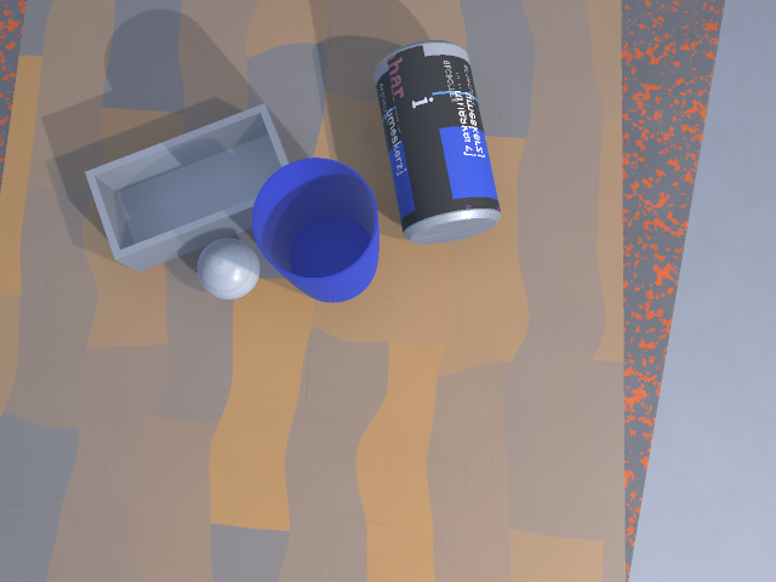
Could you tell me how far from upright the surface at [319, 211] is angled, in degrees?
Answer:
About 4°.
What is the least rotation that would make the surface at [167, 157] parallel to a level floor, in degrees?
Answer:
About 90°.
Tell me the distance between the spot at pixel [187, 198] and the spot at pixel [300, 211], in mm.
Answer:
About 91 mm.
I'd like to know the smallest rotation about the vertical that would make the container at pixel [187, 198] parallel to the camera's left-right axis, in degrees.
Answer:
About 22°.
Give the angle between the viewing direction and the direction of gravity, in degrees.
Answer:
About 9°.
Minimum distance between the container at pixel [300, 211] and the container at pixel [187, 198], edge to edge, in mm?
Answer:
About 9 mm.
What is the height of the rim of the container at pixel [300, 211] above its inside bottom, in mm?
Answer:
About 107 mm.
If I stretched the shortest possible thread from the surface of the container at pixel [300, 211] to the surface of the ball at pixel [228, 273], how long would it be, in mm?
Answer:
About 16 mm.
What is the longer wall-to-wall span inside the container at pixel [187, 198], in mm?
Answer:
About 118 mm.
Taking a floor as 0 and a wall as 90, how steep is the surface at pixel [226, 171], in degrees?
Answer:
About 0°.
